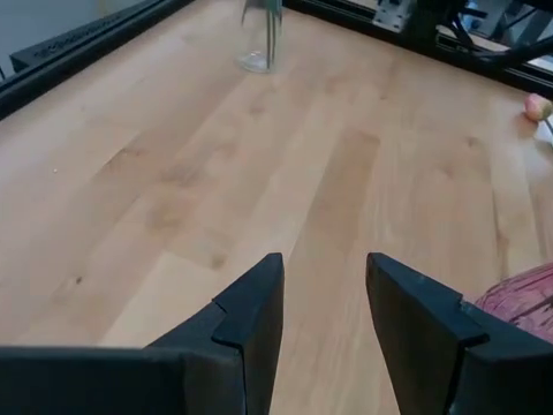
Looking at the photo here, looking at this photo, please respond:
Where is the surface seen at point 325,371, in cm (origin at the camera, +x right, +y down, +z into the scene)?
(3.5, 11.6, 26.1)

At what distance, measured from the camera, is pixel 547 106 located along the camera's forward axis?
1.768 feet

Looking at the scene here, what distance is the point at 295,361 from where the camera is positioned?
263 mm

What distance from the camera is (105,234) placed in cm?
30.5

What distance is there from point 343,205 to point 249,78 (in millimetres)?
232

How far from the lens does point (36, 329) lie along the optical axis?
25.0 cm

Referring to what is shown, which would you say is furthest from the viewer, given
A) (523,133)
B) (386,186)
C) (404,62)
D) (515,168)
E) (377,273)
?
(404,62)

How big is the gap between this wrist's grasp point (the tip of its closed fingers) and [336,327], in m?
0.19

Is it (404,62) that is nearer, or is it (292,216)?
(292,216)

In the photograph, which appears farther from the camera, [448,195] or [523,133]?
[523,133]

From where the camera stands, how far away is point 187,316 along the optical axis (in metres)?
0.27

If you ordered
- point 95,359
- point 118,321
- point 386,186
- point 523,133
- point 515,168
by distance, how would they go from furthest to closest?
point 523,133, point 515,168, point 386,186, point 118,321, point 95,359

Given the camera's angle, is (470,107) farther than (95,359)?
Yes

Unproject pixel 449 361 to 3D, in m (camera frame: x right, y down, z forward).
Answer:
(0.029, 0.026, 0.061)

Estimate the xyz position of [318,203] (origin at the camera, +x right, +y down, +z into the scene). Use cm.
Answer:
(4.2, -0.4, 36.8)

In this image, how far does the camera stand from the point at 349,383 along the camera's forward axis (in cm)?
25.8

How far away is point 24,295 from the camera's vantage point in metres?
0.26

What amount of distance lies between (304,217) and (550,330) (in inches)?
8.27

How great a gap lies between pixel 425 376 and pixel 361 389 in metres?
0.21

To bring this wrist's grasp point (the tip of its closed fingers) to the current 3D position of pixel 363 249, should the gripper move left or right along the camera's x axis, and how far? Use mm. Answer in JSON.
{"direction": "right", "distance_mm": 65}

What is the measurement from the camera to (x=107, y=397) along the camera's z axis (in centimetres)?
3.7

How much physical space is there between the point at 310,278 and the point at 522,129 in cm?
44.0

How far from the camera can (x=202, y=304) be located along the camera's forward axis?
28.0 centimetres

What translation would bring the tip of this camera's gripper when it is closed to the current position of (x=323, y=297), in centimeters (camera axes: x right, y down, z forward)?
(2.3, 5.3, 19.1)

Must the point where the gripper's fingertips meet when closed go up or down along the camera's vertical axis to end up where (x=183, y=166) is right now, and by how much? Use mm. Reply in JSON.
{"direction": "up", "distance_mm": 60}

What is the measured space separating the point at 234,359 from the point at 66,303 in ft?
0.84

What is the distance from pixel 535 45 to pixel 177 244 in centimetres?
64.7
